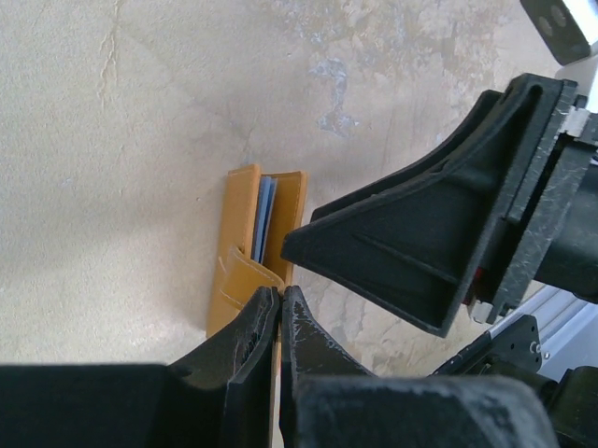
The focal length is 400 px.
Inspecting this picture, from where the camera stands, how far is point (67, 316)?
8.46 inches

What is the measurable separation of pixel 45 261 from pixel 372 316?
23.5cm

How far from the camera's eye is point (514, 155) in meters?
0.138

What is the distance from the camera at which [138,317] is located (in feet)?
0.768

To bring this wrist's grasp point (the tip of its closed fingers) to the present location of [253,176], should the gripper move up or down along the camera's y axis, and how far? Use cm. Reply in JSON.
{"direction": "up", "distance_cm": 4.8}

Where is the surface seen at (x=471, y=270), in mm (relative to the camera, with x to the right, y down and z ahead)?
(64, 17, 149)

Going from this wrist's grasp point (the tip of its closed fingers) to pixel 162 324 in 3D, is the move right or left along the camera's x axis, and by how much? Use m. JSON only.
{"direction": "left", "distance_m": 0.076}

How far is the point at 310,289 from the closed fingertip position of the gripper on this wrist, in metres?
0.150

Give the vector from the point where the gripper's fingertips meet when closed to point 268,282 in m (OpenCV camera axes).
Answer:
(-0.007, -0.001, 0.028)

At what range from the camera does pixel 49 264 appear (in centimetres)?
20.9

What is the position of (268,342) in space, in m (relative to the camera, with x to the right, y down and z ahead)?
(-0.007, 0.027, 0.092)

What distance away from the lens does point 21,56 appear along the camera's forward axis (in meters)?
0.196

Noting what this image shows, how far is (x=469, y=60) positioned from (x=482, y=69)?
0.067 feet

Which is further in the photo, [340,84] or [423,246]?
[340,84]

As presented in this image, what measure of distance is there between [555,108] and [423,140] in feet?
0.715

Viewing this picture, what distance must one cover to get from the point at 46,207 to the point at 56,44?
0.083m

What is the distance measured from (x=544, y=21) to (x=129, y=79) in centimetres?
20.4

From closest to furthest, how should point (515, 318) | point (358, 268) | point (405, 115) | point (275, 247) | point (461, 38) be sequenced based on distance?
point (358, 268) < point (275, 247) < point (405, 115) < point (461, 38) < point (515, 318)

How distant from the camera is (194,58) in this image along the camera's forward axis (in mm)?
240

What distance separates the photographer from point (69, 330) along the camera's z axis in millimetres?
216

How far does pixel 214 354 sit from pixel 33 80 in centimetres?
19.1

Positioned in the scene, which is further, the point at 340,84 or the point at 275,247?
the point at 340,84

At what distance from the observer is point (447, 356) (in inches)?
15.18

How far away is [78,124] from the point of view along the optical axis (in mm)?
211

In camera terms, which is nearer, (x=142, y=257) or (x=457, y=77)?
(x=142, y=257)

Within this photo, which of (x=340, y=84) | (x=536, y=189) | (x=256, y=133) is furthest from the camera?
(x=340, y=84)

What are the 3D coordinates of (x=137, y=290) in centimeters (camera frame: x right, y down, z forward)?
(-9.4, 3.9, 23.3)
